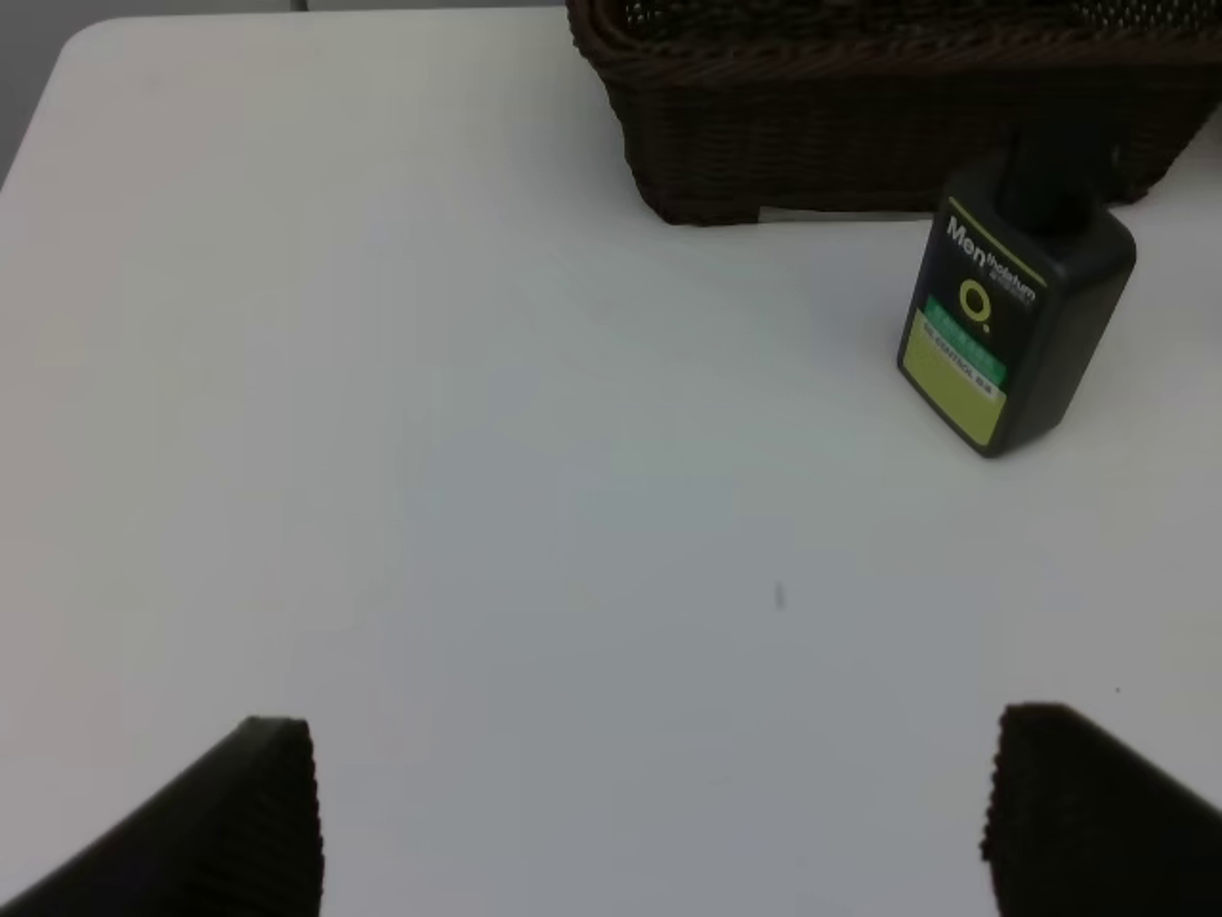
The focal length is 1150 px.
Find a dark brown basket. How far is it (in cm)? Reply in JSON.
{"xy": [900, 117], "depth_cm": 46.7}
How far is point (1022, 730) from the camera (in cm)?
11.3
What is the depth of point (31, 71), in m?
0.665
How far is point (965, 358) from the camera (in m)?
0.418
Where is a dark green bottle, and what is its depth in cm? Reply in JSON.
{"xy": [1011, 306], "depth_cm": 38.2}
